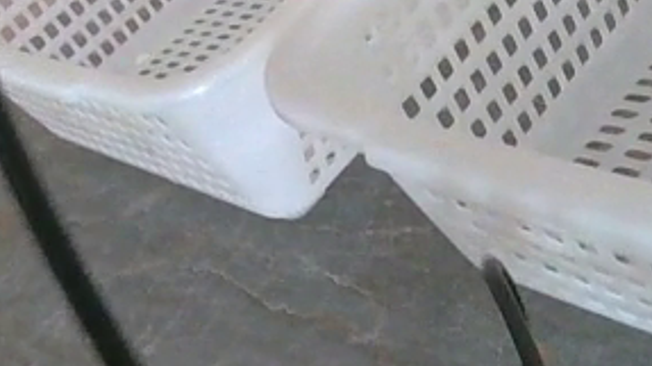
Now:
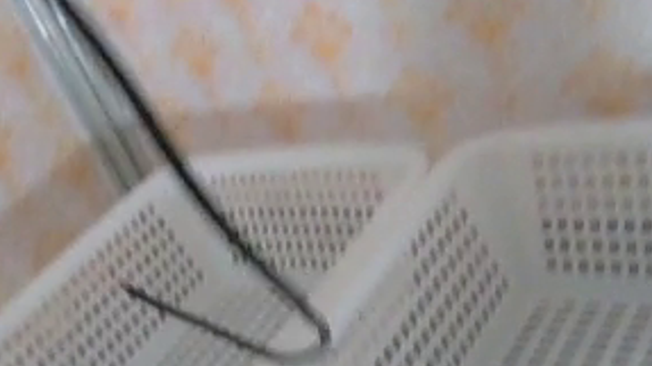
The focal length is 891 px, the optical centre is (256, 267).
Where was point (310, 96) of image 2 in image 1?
out of view
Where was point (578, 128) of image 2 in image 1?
out of view
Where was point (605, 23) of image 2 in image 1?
out of view
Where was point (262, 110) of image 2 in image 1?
out of view
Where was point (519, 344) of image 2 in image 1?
out of view
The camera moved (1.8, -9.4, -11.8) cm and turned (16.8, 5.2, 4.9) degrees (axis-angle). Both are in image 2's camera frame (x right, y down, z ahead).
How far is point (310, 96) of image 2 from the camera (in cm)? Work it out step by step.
In image 1: out of view, so can't triangulate
Estimated depth ~ 74.1 cm
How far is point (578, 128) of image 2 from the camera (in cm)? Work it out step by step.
In image 1: out of view, so can't triangulate
Estimated depth ~ 53.0 cm
